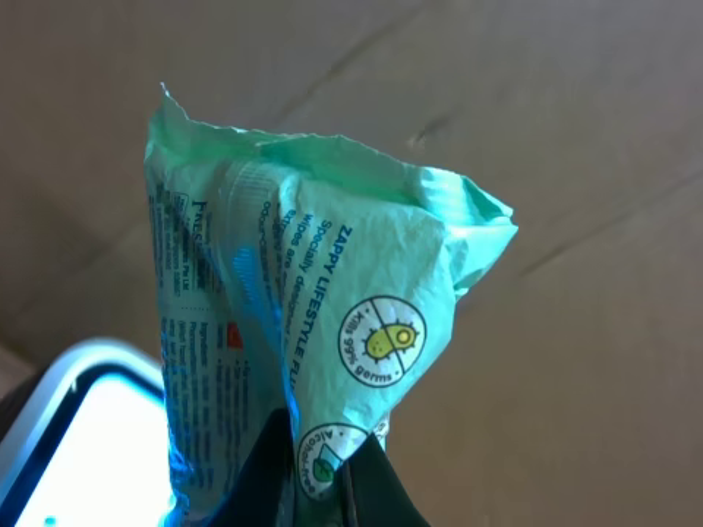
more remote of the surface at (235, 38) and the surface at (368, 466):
The surface at (235, 38).
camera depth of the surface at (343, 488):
7.3 centimetres.
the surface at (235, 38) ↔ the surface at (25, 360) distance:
18.6 centimetres.
